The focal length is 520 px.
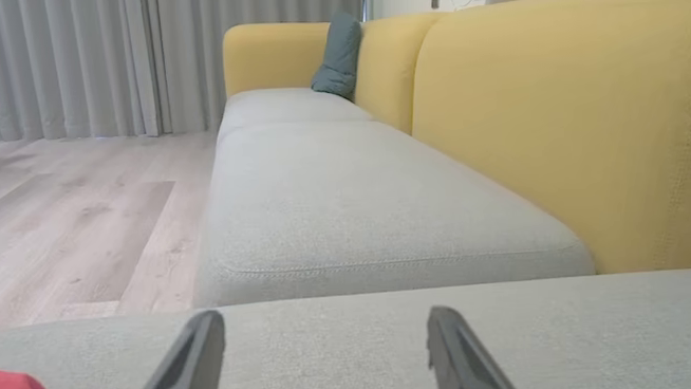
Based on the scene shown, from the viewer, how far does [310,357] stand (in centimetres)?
37.3

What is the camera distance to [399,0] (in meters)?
2.957

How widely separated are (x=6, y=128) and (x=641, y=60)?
12.764 ft

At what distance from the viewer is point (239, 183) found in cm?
97.6

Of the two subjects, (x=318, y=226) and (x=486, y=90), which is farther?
(x=486, y=90)

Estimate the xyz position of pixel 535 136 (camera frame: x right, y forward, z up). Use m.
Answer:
(0.342, 0.979, 0.101)

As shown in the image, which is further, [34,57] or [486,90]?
[34,57]

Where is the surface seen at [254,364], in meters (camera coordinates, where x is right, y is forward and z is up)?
(-0.068, 0.369, -0.126)

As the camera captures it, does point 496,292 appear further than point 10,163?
No

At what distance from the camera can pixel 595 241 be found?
0.798 meters

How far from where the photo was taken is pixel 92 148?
10.591ft

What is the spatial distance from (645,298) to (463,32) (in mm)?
1018

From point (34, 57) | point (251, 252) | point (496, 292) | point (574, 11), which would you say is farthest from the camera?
point (34, 57)

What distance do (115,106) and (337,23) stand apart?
1.846 metres

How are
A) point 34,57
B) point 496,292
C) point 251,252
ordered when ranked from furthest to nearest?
1. point 34,57
2. point 251,252
3. point 496,292

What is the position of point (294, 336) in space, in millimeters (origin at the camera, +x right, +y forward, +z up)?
(-42, 408, -115)

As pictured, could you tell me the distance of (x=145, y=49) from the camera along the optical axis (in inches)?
139.35

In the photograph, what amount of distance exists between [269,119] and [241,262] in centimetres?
111.8

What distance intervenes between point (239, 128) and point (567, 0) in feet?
3.252

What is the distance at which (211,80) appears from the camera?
12.179 ft

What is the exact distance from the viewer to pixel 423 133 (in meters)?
1.632

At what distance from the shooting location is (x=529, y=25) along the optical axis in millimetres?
1052

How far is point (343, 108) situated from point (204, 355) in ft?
6.443
